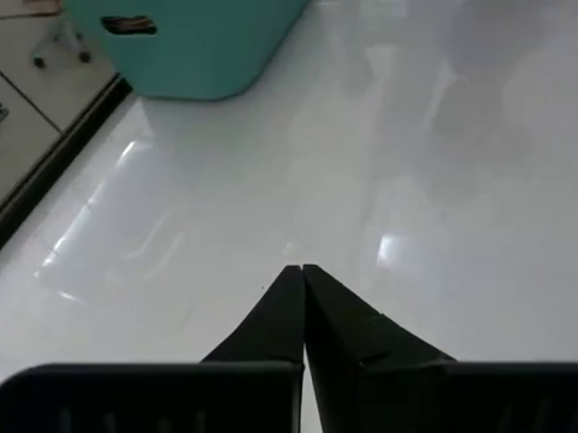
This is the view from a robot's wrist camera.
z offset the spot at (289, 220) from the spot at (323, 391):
19.9 centimeters
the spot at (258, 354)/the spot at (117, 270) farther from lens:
the spot at (117, 270)
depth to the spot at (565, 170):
26.0 centimeters
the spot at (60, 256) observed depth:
30.6 centimeters
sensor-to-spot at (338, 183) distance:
29.2 centimeters
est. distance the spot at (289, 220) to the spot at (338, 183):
4.7 centimeters
